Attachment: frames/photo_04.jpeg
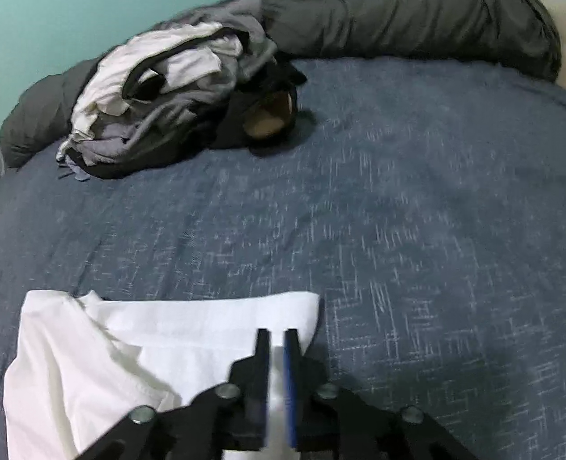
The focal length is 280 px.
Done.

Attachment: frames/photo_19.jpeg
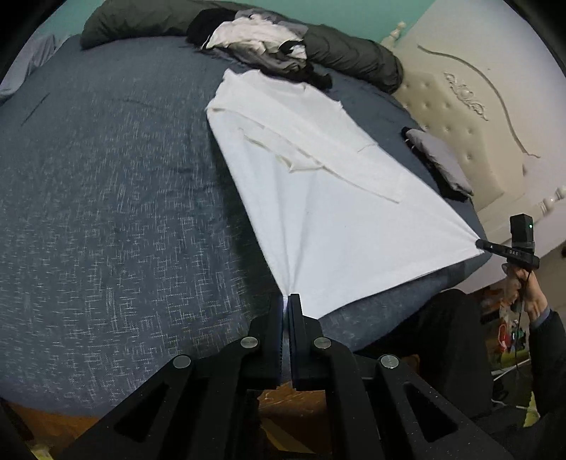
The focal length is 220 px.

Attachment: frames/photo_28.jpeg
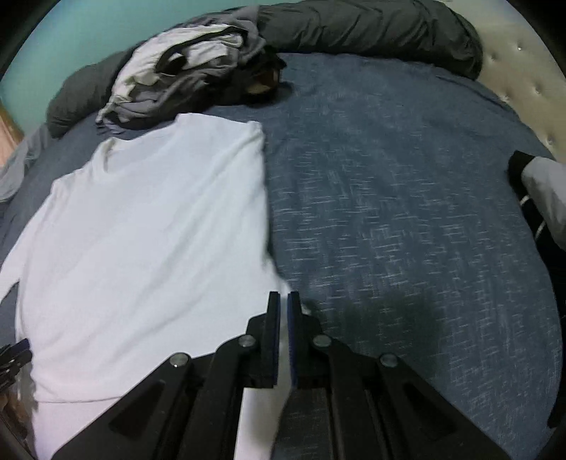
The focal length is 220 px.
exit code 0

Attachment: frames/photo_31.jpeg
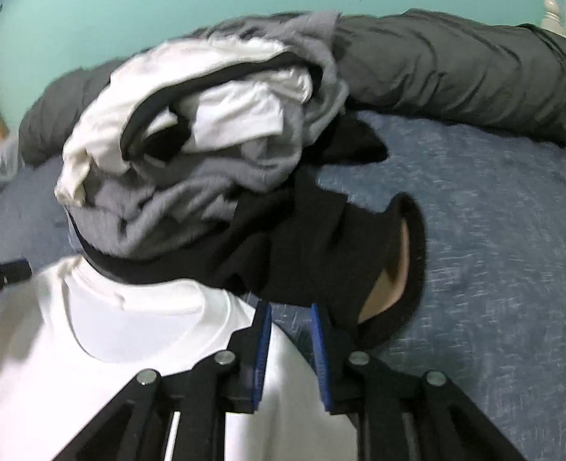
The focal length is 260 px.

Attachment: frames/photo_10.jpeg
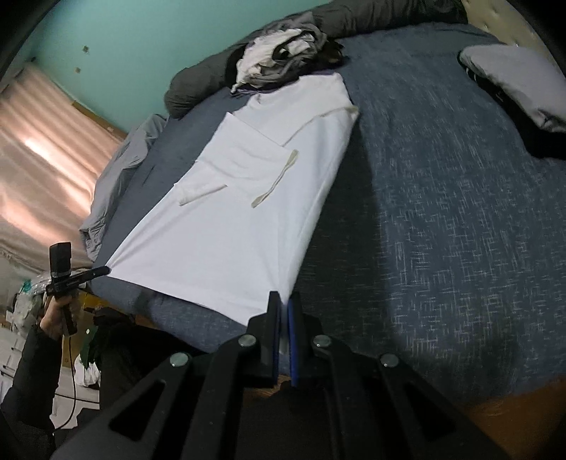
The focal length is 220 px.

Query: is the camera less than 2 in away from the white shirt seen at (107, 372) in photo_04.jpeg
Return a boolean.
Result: False
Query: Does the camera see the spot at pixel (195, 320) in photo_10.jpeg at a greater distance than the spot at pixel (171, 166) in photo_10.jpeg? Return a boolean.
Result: False
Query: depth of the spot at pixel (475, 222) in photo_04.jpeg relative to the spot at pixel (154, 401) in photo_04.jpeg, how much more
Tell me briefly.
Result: 2.4 in more distance.
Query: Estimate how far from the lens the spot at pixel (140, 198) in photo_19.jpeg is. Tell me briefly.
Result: The spot at pixel (140, 198) in photo_19.jpeg sits about 10.0 in away.
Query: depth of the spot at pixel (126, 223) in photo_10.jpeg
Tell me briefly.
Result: About 31.2 in.
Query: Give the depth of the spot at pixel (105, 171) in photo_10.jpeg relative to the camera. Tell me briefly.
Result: Roughly 52.0 in.
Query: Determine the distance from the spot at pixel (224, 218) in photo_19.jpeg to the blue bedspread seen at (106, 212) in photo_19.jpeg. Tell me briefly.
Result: Around 6.9 in.
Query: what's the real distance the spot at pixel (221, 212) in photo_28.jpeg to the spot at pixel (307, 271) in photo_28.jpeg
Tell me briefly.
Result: Just about 3.3 in.
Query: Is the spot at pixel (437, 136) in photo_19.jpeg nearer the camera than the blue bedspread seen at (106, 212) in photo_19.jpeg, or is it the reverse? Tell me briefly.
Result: That would be the blue bedspread seen at (106, 212) in photo_19.jpeg.
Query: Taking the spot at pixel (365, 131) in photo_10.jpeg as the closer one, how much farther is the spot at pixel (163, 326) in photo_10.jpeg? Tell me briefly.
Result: By about 2.1 in.
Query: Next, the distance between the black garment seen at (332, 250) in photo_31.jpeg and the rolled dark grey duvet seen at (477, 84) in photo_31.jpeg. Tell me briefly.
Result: 16.1 in or so.
